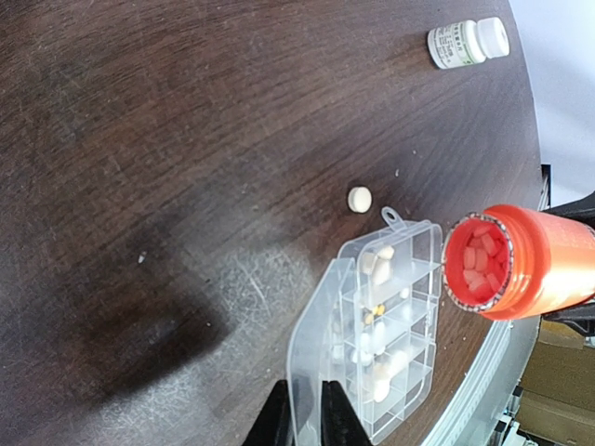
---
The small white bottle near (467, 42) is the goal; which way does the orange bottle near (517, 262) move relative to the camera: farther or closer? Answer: Farther.
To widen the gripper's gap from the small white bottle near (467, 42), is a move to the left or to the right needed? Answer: Left.
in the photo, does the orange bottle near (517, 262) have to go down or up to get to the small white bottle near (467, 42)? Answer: Up.
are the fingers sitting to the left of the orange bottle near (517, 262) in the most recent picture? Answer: Yep.
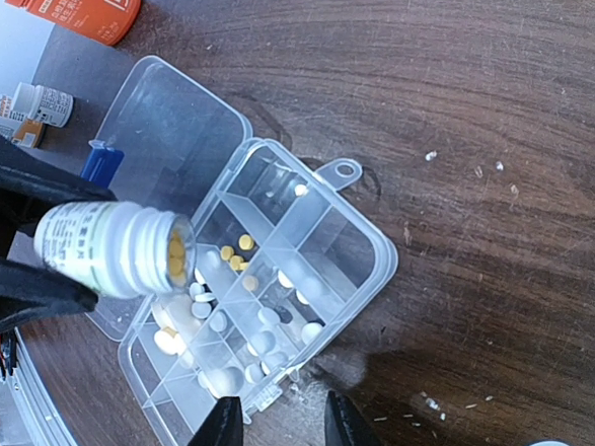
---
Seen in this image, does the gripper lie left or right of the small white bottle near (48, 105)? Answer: Right.
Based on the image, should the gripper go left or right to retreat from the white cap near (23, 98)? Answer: Right.
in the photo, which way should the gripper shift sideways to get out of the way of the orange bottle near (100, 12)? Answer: Right.
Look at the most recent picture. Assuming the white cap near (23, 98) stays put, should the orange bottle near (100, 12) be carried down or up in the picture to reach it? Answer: Down.
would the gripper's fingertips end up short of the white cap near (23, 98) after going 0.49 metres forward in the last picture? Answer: Nope.
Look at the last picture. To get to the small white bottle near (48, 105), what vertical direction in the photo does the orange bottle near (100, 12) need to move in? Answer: Down.
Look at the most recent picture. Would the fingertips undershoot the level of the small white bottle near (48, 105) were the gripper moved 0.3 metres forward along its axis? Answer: Nope.
